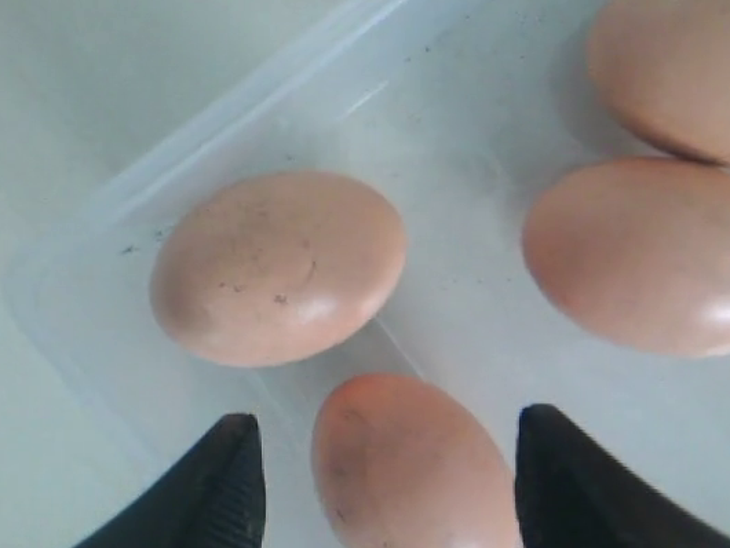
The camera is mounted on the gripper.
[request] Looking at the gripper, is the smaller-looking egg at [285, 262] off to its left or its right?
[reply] Going by the photo, left.
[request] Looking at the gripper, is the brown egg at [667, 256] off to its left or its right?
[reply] Going by the photo, right.
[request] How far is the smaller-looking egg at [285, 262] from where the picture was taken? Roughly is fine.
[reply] I'd estimate 14 centimetres.
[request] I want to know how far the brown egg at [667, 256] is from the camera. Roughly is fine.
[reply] Approximately 13 centimetres.
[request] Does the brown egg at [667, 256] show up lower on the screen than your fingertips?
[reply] No.
